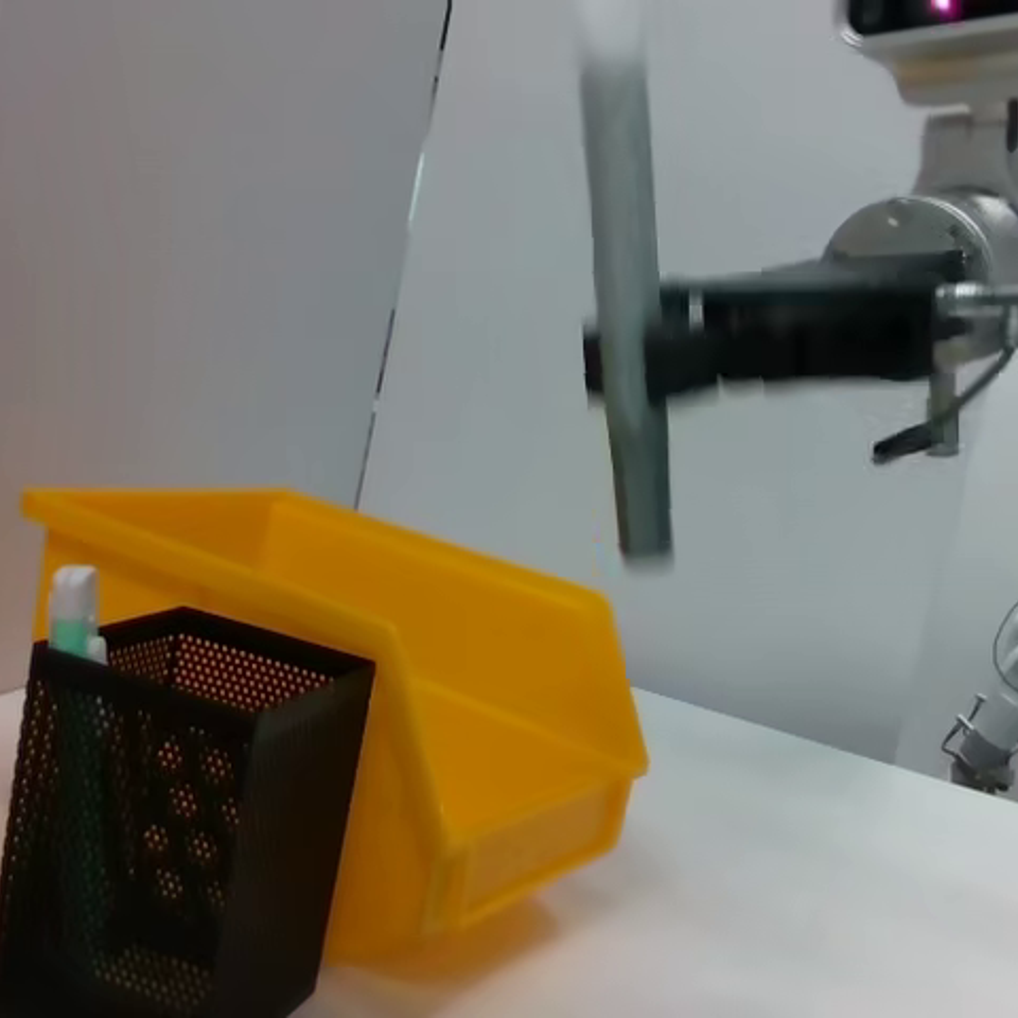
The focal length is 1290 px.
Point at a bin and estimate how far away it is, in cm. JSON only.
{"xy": [503, 758], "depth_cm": 52.5}
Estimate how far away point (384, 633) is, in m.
0.397
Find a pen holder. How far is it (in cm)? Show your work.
Position in the image: (183, 790)
Edge pixels: (11, 802), (340, 848)
Size in pixels = √((340 − 11)² + (848 − 802)²) = 332 px
Actual size ≈ 9.5 cm
Depth = focal length × actual size / size in pixels = 1290 × 9.5 / 332 = 36.9 cm
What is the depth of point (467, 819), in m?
0.532
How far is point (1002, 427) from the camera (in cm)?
244.6
